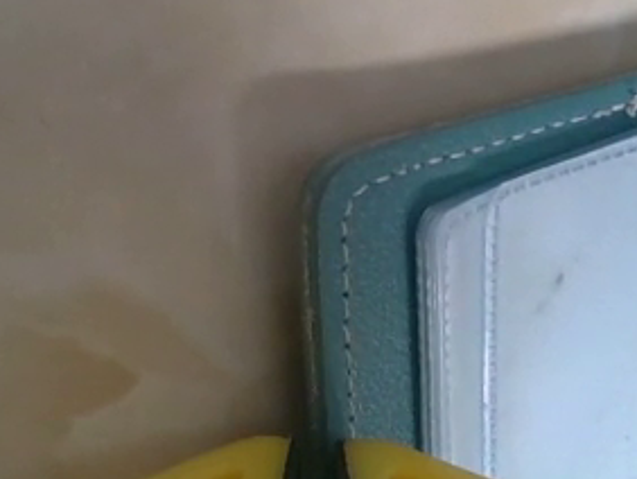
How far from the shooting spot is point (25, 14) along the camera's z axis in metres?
0.07

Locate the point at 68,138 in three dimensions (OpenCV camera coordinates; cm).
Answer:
(-2.2, -0.9, 7.7)

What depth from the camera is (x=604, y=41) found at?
10.8 cm

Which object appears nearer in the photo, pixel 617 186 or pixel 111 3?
pixel 111 3

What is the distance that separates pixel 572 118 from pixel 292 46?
0.04 m

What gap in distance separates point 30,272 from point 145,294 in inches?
0.45

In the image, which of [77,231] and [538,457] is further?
[538,457]

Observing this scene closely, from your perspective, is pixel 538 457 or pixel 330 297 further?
pixel 538 457

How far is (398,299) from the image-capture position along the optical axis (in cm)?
9.4

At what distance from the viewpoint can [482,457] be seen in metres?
0.11

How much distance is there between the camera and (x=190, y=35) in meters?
0.08

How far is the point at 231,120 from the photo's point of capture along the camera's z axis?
0.277 ft

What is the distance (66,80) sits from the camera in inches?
2.94

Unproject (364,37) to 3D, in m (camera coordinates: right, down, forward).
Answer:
(0.005, -0.021, 0.089)

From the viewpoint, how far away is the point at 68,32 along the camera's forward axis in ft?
0.24

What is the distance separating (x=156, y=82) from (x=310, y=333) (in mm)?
30

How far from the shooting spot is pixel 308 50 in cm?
8.6

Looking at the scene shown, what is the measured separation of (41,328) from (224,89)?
0.03 m

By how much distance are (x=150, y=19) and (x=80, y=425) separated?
39 mm

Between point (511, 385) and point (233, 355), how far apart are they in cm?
3.5

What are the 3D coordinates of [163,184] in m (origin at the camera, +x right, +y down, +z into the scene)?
(-0.014, -0.005, 0.083)
